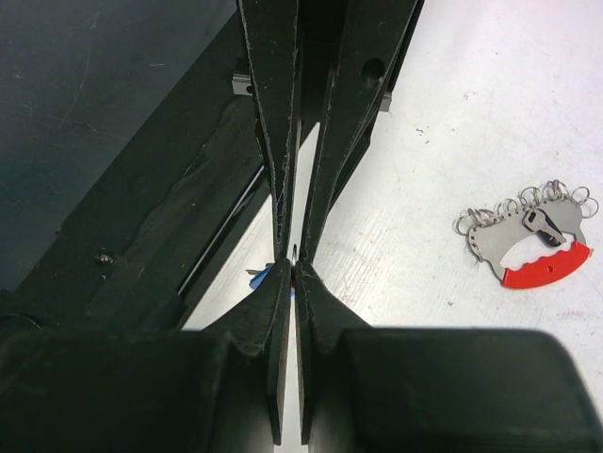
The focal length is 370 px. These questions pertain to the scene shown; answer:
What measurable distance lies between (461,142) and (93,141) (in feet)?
1.362

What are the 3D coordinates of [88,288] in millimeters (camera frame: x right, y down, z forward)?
(-202, 60, 352)

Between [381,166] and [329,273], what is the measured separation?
13.7 cm

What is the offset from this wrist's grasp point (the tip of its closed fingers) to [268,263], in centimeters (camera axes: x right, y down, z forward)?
(-2.7, 1.9, 22.0)

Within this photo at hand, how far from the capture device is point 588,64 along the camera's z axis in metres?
0.495

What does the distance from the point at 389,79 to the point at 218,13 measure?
0.379 m

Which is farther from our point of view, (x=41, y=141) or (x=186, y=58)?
(x=186, y=58)

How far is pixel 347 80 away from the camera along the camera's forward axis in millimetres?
128

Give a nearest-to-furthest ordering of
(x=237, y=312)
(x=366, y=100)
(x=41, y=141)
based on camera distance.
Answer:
(x=237, y=312) → (x=366, y=100) → (x=41, y=141)

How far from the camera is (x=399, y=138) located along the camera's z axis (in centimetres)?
43.3

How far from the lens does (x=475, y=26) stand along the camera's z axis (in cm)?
49.2

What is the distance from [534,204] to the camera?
42.6 cm

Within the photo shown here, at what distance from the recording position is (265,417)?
66mm

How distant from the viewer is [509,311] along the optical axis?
390 mm

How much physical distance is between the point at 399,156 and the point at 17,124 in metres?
0.417

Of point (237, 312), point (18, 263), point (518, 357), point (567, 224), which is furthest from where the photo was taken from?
point (567, 224)

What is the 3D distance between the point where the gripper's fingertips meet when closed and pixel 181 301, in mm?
247

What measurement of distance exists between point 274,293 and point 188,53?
41.3 centimetres

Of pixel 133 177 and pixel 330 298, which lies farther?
pixel 133 177

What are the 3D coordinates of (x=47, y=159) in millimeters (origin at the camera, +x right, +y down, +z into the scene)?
(-262, -68, 382)

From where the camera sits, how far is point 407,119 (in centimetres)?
44.1

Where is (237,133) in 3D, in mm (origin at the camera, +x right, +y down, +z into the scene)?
(-68, -102, 413)

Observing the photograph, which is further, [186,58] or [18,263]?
[186,58]

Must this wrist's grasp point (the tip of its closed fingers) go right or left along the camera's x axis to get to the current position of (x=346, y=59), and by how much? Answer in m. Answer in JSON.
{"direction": "right", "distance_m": 0.019}

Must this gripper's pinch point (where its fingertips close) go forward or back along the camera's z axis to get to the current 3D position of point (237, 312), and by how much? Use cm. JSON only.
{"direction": "back", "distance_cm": 5.7}

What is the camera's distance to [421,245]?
40.0cm

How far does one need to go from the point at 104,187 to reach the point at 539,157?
0.499 metres
